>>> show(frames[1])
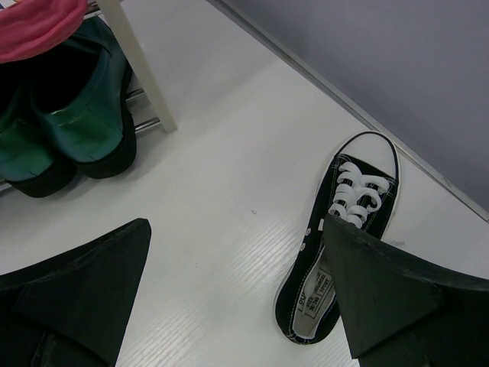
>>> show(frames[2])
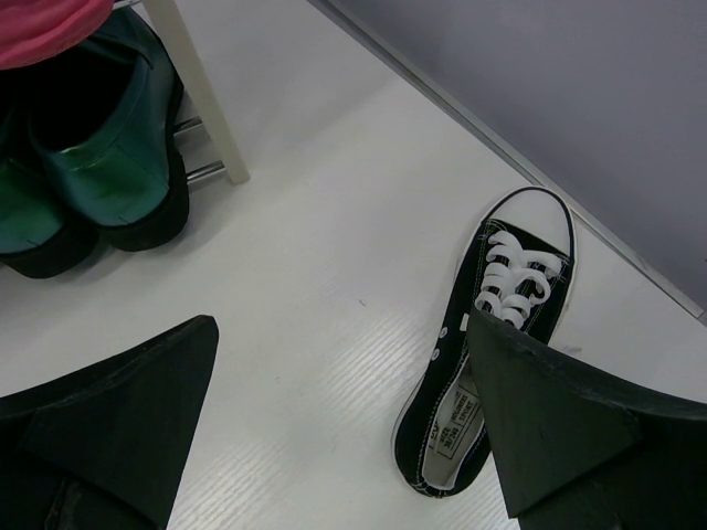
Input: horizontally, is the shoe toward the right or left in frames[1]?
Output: left
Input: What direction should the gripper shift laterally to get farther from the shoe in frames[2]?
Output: right
